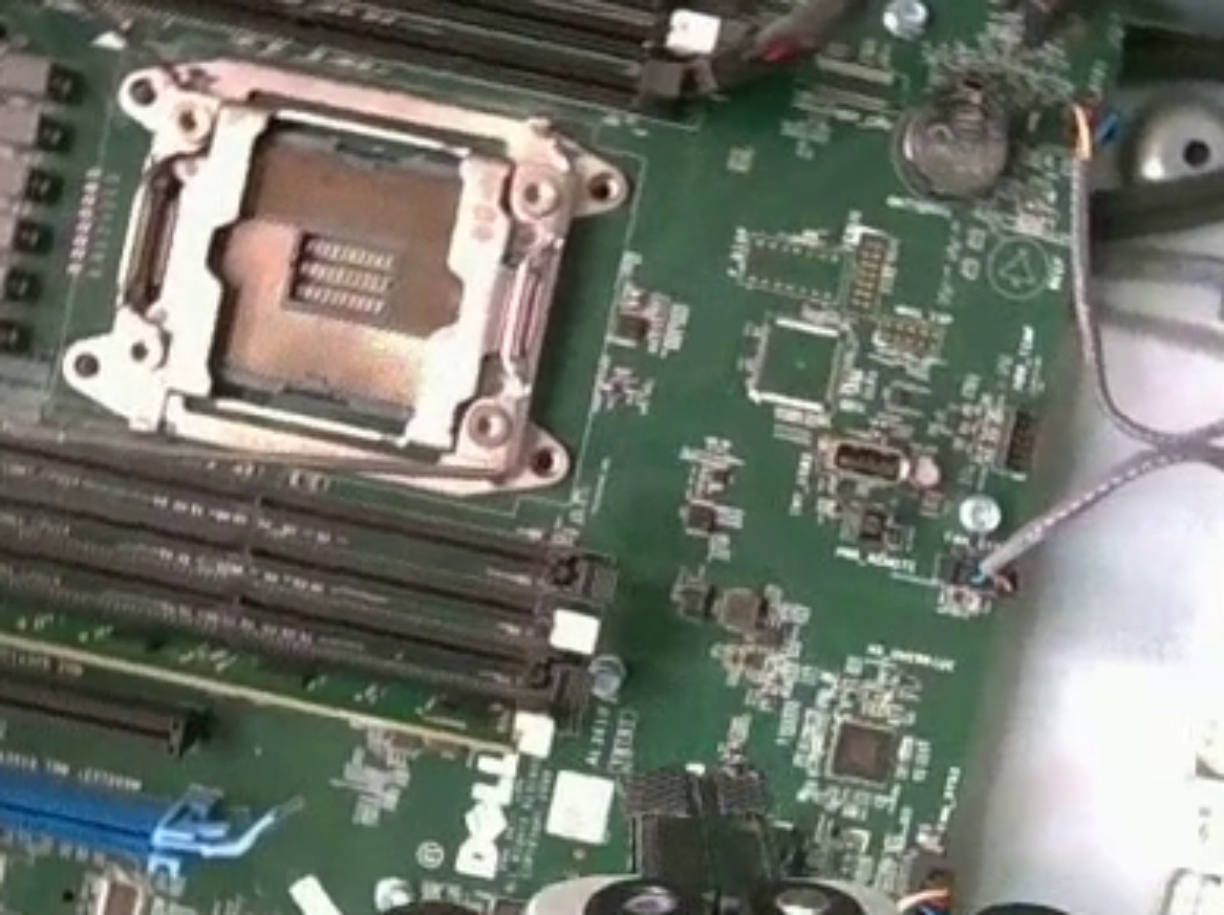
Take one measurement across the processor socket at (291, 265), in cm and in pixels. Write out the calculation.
Real size ~ 8.6 cm
Edges: (126, 230), (545, 320)
Apparent size = sqrt((545 - 126)**2 + (320 - 230)**2) = 429 px
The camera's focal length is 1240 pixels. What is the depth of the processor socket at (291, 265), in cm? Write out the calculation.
Distance from the camera = focal length * real size / apparent size = 1240 * 8.6 / 429 = 24.9 cm
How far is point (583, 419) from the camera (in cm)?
25.3
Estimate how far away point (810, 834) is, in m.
0.253
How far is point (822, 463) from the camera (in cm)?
25.2
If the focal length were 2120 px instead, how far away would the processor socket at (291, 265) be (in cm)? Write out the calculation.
Distance from the camera = focal length * real size / apparent size = 2120 * 8.6 / 429 = 42.5 cm
